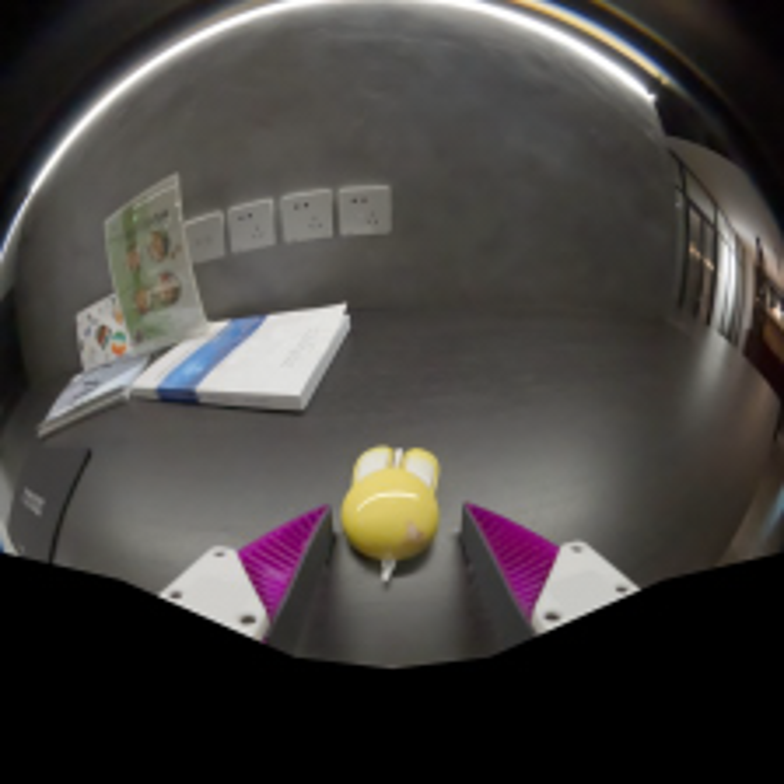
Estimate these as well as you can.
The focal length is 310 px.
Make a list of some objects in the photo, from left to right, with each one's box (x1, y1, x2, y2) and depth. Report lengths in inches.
1. white booklet: [133, 304, 350, 410]; 13.7 in
2. white wall socket: [186, 214, 228, 262]; 17.0 in
3. white wall socket: [228, 200, 276, 252]; 17.4 in
4. white wall socket: [280, 189, 332, 242]; 17.8 in
5. white wall socket: [340, 186, 392, 234]; 18.2 in
6. yellow computer mouse: [343, 444, 441, 581]; 6.5 in

